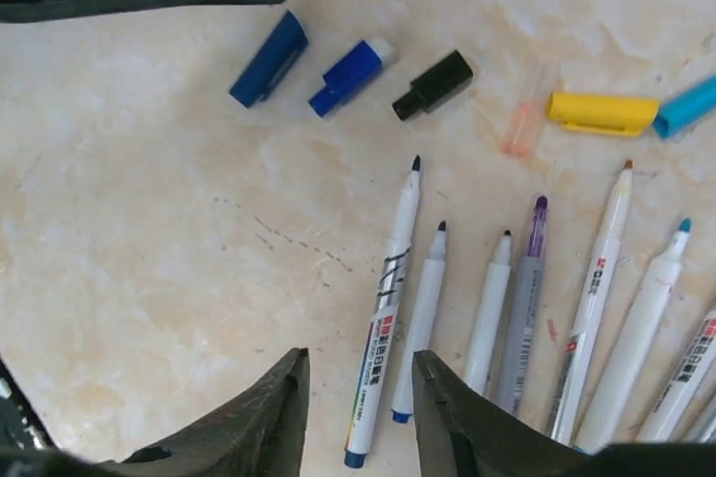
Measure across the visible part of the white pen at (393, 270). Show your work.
Actual size ≈ 13.7 cm
Opposite edges: (353, 467), (417, 156)
Size in pixels = √((417 − 353)² + (467 − 156)²) = 318 px
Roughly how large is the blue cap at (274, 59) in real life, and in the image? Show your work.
Actual size ≈ 4.0 cm
Opposite edges: (242, 104), (299, 25)
Size in pixels = √((299 − 242)² + (104 − 25)²) = 97 px
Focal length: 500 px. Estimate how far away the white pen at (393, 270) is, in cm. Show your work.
Depth = focal length × actual size ÷ size in pixels = 500 × 13.7 ÷ 318 = 21.5 cm
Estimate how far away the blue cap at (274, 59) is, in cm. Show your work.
Depth = focal length × actual size ÷ size in pixels = 500 × 4.0 ÷ 97 = 20.6 cm
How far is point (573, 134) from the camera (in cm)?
20.8
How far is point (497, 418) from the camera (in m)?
0.092
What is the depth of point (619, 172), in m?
0.208
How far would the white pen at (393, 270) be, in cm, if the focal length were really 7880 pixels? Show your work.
Depth = focal length × actual size ÷ size in pixels = 7880 × 13.7 ÷ 318 = 339.5 cm
